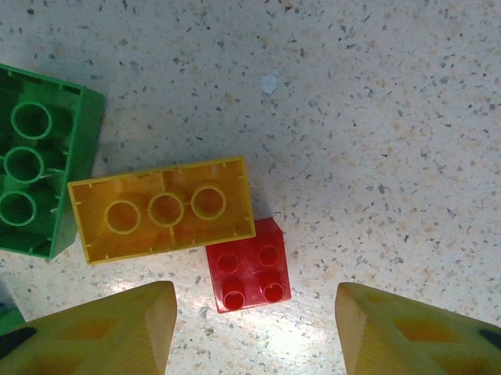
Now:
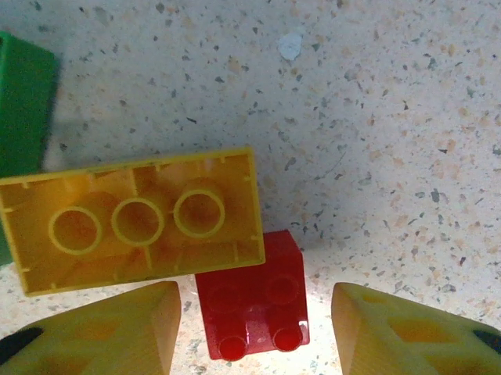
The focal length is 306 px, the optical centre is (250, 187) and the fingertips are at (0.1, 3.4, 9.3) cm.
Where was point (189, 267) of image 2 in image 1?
[202, 241]
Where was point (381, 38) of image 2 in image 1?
[333, 77]
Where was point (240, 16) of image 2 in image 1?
[232, 64]
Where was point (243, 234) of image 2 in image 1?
[239, 217]
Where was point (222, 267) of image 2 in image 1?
[225, 240]
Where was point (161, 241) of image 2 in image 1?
[181, 223]
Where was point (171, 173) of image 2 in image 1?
[188, 175]
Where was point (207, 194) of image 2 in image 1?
[214, 189]
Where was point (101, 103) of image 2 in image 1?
[133, 128]
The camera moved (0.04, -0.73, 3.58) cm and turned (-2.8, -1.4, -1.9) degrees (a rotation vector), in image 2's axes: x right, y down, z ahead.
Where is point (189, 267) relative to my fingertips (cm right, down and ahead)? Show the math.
Same point in image 1: (202, 241)
Lens distortion: small
Without the rotation = (202, 241) rotated by (2.8, 1.4, 1.9) degrees = (208, 224)
Disparity in y = 224 − 267 = -43 px
Pixels from centre = 224 − 187 = 37 px
Depth = (focal length × move down − pixels from centre × move ahead) ÷ disparity = (306 × (-0.73) − 37 × 3.58) ÷ (-43) = (-223.38 − 132.46) ÷ (-43) = -355.84 ÷ (-43) = 8.3 cm
Right of the camera = (x − centre x) × depth ÷ focal length = (189 − 250) × 8.3 ÷ 306 = -1.7 cm
Down from the camera = (y − centre y) × depth ÷ focal length = (267 − 187) × 8.3 ÷ 306 = 2.2 cm
Offset = (right, down, depth) − fingertips = (-1.7, 2.2, 8.3) − (0.1, 3.4, 9.3) = (-1.8, -1.2, -1.0) cm
Is that point where the fingertips would close? maybe
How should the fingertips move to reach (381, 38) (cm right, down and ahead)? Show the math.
Same point in image 1: (333, 77)
Lens distortion: small
Without the rotation = (333, 77) rotated by (2.8, 1.4, 1.9) degrees = (347, 62)
Disparity in x = 347 − 381 = -34 px
Pixels from centre = 347 − 250 = 97 px
Depth = (focal length × move right − pixels from centre × move ahead) ÷ disparity = (306 × 0.04 − 97 × 3.58) ÷ (-34) = (12.24 − 347.26) ÷ (-34) = -335.02 ÷ (-34) = 9.9 cm
Right of the camera = (x − centre x) × depth ÷ focal length = (381 − 250) × 9.9 ÷ 306 = 4.2 cm
Down from the camera = (y − centre y) × depth ÷ focal length = (38 − 187) × 9.9 ÷ 306 = -4.8 cm
Offset = (right, down, depth) − fingertips = (4.2, -4.8, 9.9) − (0.1, 3.4, 9.3) = (4.1, -8.2, 0.6) cm
Is that point where the fingertips would close? no
